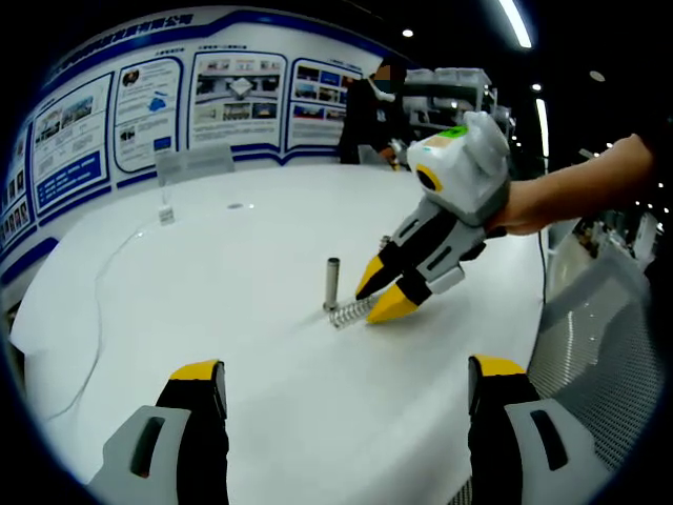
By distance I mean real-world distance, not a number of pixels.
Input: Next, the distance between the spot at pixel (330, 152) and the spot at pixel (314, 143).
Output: 0.25 m
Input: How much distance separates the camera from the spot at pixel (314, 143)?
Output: 2.33 m
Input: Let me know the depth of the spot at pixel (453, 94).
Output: 1.89 m
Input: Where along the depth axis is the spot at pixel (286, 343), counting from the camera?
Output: 0.18 m
